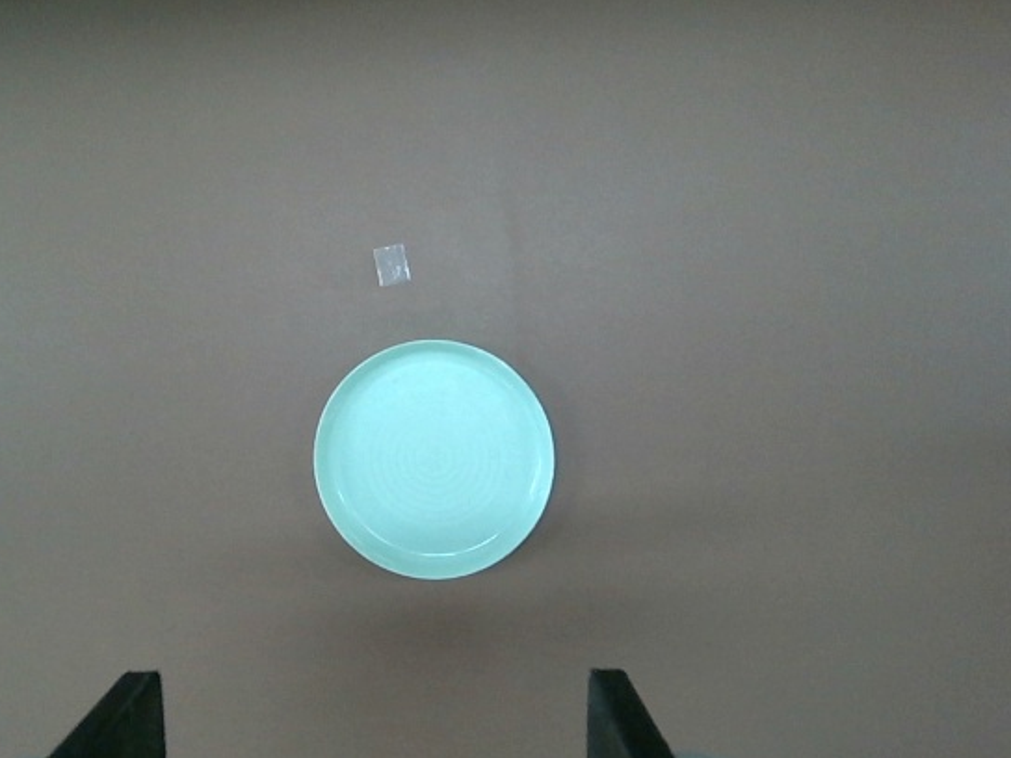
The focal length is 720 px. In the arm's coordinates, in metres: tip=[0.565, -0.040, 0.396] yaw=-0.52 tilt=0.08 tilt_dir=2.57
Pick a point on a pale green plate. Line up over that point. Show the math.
Pale green plate: at (435, 459)
Going straight down, the gripper lands at: (453, 449)
Error right in the picture: about -0.014 m
Error up in the picture: about -0.008 m
Picture right, in the arm's axes = (cos(yaw), sin(yaw)) = (cos(-0.52), sin(-0.52)) = (0.868, -0.497)
Picture up, in the arm's axes = (-sin(yaw), cos(yaw)) = (0.497, 0.868)
Move = error right * picture right + error up * picture up = -0.014 * (0.868, -0.497) + (-0.008) * (0.497, 0.868) = (-0.016, 0.000) m
Goal = tip + move = (0.565, -0.040) + (-0.016, 0.000) = (0.549, -0.040) m
Length of the move = sqrt((-0.016)^2 + 0.000^2) = 0.016 m
Already lined up (within 0.02 m)? 0.016 < 0.02, so yes
